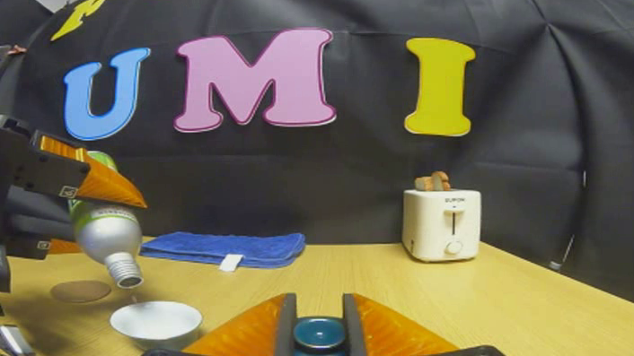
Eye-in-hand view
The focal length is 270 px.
How far away from the viewer does the blue lid at (320, 341) sit? Round it. Reply in plain English. About 9 centimetres.
How far away from the viewer does the spot at (416, 241) sit? Round it. Reply in plain English. About 46 centimetres.
How far away from the viewer does the spot at (290, 208) sit? Round it. Reply in plain English. About 60 centimetres.
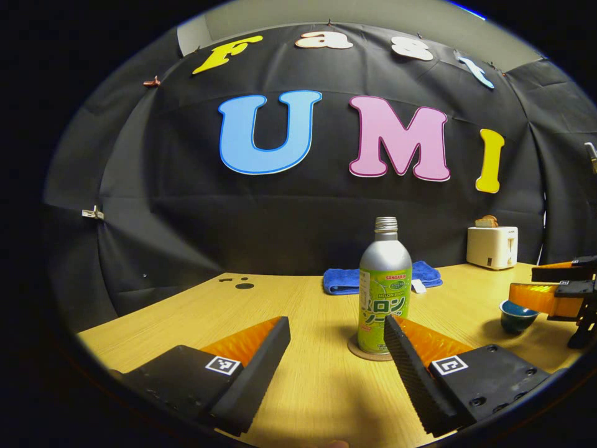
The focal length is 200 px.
How far away from the viewer does the spot at (436, 272) sit? Round it. Reply in plain English. About 46 centimetres.
How far away from the viewer does the round coaster at (363, 354) sit? Round it. Reply in plain English. About 19 centimetres.
How far away from the viewer does the spot at (212, 262) sit? Round it. Reply in plain English. About 60 centimetres.
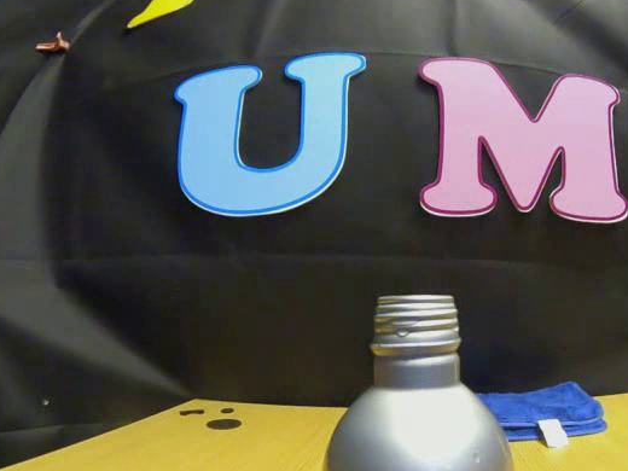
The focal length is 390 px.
How far away from the viewer does the spot at (457, 117) sit? Round it. Reply in plain English. About 54 centimetres.
How far away from the viewer does the spot at (463, 98) sit? Round it. Reply in plain English. About 54 centimetres.
How far away from the viewer does the spot at (575, 192) sit? Round it. Reply in plain English. About 50 centimetres.
